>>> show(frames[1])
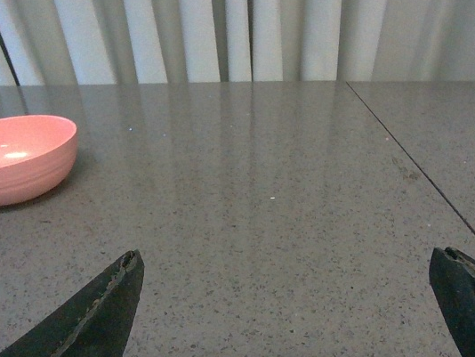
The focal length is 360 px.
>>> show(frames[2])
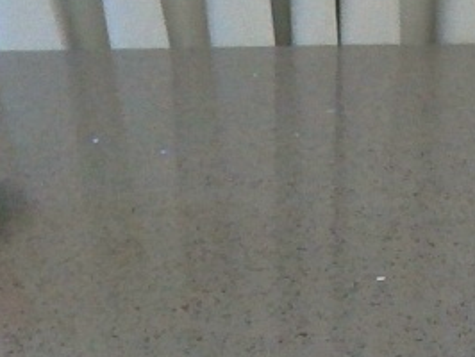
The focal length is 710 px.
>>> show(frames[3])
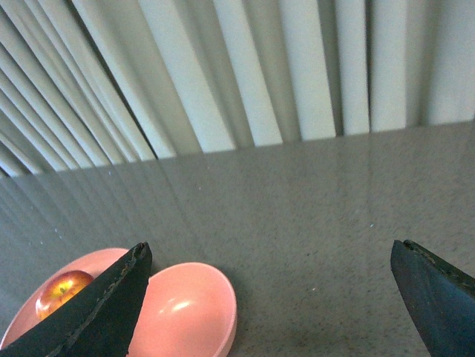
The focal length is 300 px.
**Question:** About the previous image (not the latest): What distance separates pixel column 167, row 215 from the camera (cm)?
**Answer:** About 41.6 cm.

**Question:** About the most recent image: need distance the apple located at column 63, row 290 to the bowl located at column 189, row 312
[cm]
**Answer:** About 16.1 cm.

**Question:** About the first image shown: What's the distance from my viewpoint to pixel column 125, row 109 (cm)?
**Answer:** About 58.6 cm.

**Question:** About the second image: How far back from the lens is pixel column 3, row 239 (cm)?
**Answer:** About 40.2 cm.

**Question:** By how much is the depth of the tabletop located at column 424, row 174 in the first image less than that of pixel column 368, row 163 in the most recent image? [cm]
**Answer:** 10.6 cm.

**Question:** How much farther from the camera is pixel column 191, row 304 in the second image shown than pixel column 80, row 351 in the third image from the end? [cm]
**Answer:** 26.4 cm.

